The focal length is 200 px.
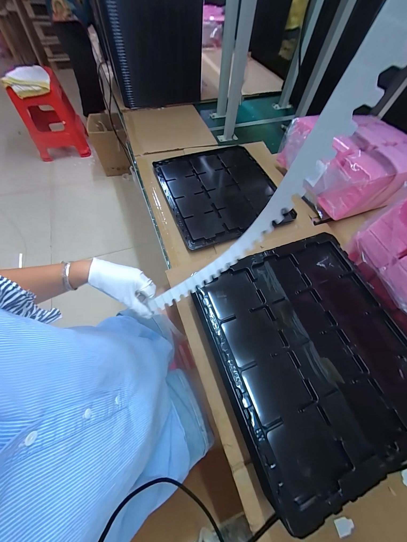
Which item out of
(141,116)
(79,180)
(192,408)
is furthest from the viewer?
(79,180)

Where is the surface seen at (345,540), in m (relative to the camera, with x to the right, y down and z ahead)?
(0.213, 0.403, 0.294)

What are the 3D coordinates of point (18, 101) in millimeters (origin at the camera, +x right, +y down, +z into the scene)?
(-1248, -1145, 1328)

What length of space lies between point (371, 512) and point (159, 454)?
0.359m

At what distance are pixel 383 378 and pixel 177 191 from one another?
70.3 cm

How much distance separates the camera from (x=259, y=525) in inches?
11.72

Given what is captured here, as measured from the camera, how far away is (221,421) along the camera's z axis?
34.8cm

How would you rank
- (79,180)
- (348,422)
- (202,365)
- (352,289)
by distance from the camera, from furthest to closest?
1. (79,180)
2. (352,289)
3. (202,365)
4. (348,422)

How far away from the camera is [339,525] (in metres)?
0.303

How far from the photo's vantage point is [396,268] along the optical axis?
1.224ft

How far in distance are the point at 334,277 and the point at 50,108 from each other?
210.2cm

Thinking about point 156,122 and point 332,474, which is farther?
point 156,122

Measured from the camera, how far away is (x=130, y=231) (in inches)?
72.60

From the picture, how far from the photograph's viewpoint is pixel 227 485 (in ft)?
2.063

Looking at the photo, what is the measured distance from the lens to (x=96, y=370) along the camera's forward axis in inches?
10.60

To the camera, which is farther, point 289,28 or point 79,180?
point 79,180

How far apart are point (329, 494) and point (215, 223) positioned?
0.530 metres

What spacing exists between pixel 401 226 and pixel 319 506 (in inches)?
17.07

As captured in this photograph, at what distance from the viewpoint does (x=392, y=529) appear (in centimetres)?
30.3

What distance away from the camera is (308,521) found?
0.240 m

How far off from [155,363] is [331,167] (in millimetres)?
654

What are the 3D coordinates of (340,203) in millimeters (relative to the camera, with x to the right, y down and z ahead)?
(353, -175, 508)

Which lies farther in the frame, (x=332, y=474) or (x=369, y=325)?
(x=369, y=325)
